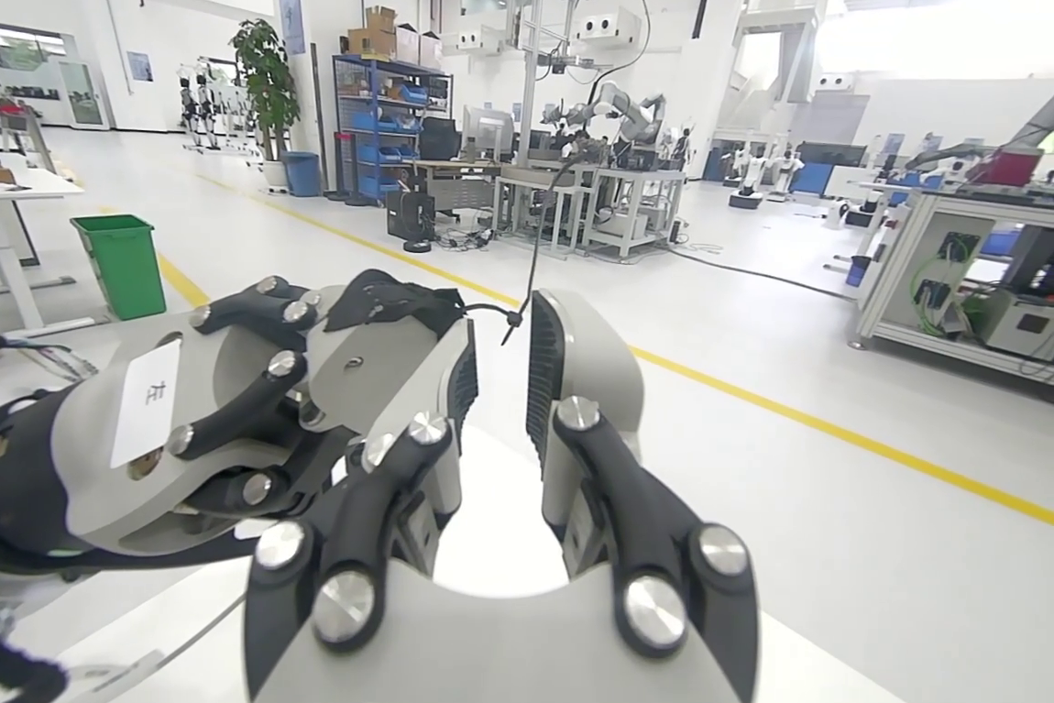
what length is the green bin at <118, 260>
Options: 25 cm | 51 cm
Answer: 51 cm
